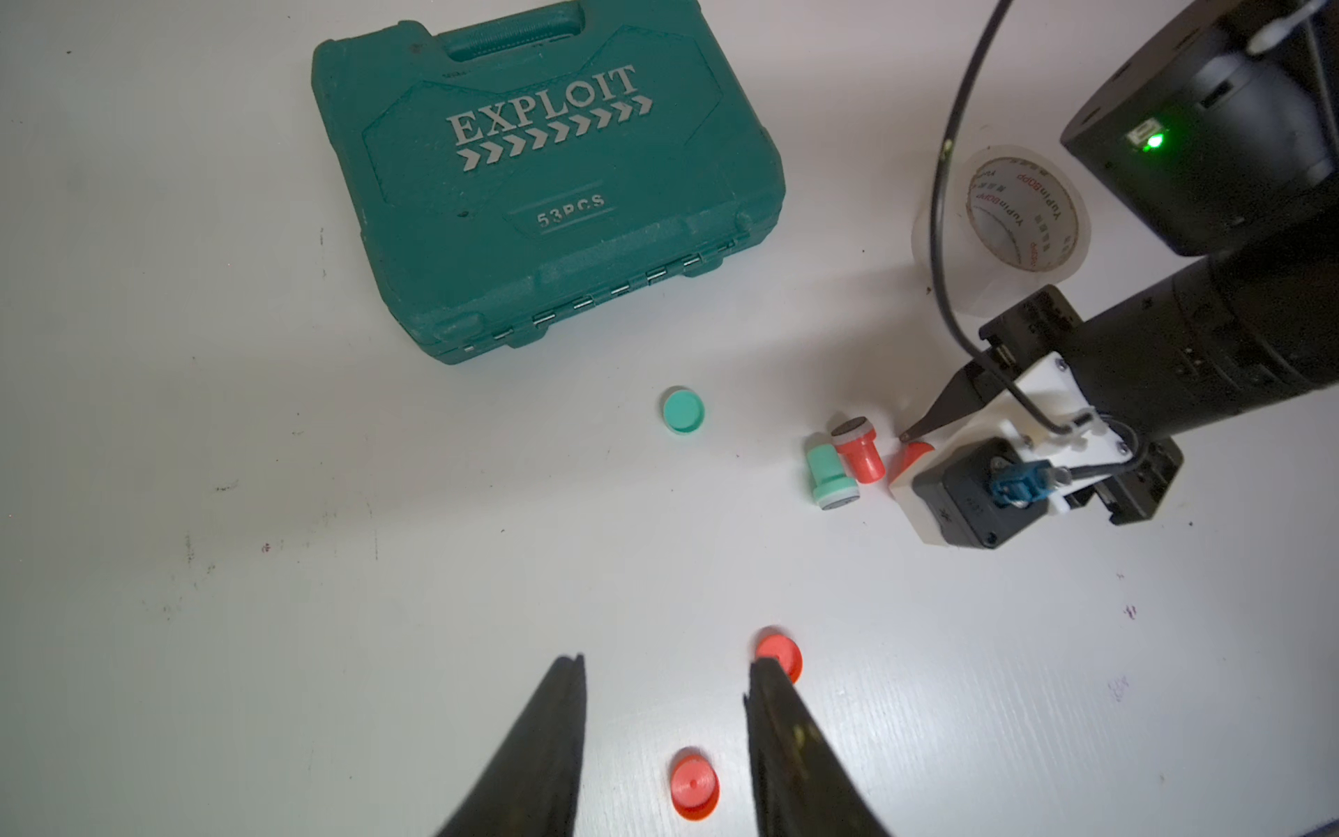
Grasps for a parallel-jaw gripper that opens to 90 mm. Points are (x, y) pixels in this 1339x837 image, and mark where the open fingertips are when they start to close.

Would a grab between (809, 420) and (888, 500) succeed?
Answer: Yes

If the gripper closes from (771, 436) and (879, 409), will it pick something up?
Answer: No

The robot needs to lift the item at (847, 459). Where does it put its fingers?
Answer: [[808, 429], [866, 507]]

